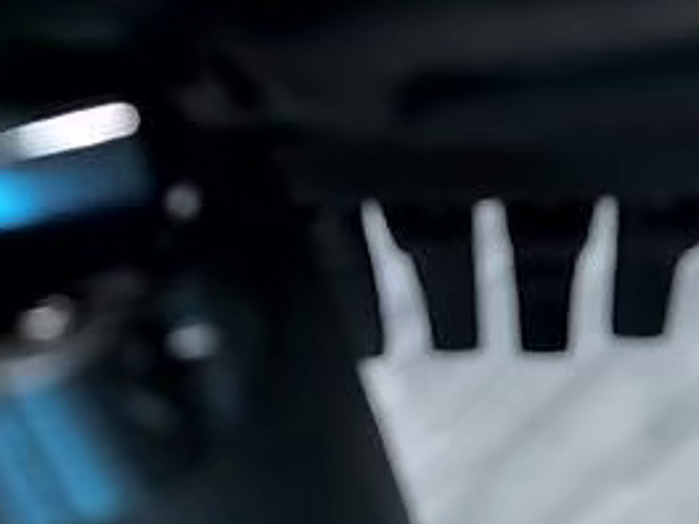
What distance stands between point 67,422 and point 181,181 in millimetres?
19

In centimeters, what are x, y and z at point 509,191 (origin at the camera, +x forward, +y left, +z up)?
(7.6, -1.5, 0.7)

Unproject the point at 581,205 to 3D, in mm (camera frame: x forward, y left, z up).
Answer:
(94, -28, 7)

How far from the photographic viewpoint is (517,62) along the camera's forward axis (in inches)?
2.29

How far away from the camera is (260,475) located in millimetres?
65

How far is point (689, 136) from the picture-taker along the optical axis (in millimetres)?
65

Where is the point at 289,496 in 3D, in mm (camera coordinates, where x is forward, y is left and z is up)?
(66, 5, -19)

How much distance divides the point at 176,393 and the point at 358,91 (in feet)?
0.086

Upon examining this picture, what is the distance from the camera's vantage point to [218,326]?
6.4 centimetres

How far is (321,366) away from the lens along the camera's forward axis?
69 mm

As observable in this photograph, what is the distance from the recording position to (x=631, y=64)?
5.7 cm

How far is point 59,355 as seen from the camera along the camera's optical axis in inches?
2.42

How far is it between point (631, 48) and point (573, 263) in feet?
0.212

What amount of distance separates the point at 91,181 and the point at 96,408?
0.054ft

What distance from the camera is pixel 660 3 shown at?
5.3cm

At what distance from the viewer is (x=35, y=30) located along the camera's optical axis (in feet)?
0.203

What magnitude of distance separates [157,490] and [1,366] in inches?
0.53
